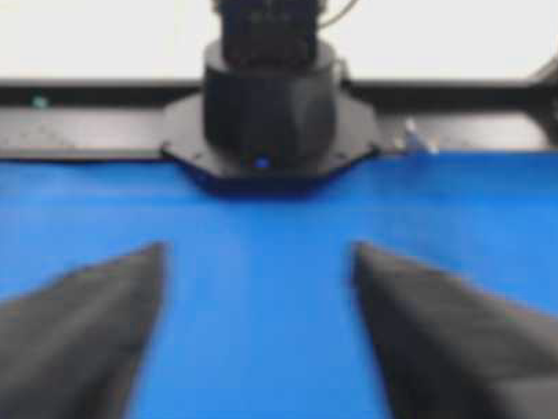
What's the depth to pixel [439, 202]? 75.4 centimeters
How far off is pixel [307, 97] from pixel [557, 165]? 22.7 centimeters
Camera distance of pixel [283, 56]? 76.0 centimeters
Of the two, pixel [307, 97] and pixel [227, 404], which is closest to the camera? Pixel [227, 404]
